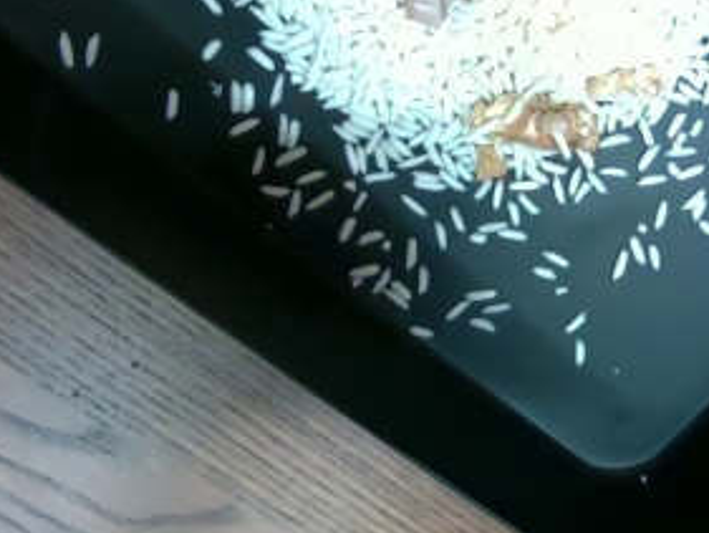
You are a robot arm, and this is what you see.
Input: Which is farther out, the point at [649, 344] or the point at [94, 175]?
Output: the point at [649, 344]
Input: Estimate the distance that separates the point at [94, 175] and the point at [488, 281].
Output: 8.8 cm
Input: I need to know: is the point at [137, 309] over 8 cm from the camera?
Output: yes
